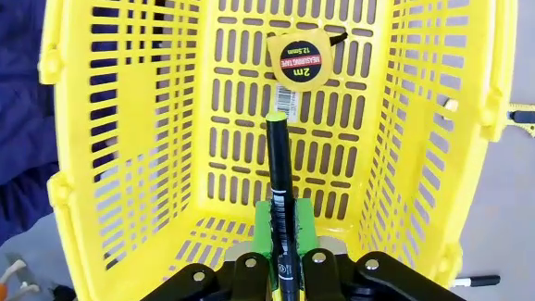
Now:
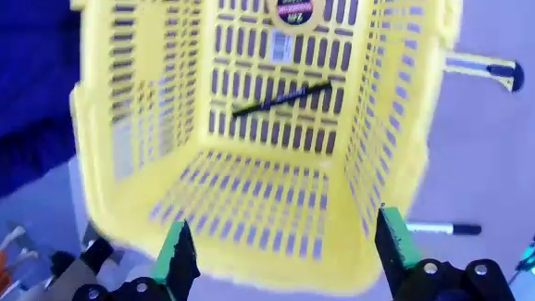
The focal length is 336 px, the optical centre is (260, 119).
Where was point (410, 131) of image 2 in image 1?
[442, 228]
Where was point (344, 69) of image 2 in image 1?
[357, 127]
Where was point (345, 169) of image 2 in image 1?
[360, 237]
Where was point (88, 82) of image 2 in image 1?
[66, 170]
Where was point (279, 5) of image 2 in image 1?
[283, 58]
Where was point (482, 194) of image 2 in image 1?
[502, 245]
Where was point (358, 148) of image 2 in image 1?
[375, 220]
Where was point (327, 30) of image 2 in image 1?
[337, 83]
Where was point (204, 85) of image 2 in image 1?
[201, 146]
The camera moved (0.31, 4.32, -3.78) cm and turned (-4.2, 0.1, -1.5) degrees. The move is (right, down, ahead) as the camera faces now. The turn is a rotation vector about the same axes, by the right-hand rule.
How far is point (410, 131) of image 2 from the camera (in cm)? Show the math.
Match in image 1: (442, 228)
Lens distortion: too large to triangulate
Depth: about 20.5 cm
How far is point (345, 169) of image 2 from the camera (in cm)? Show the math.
Match in image 1: (360, 237)
Lens distortion: too large to triangulate
Depth: about 37.8 cm
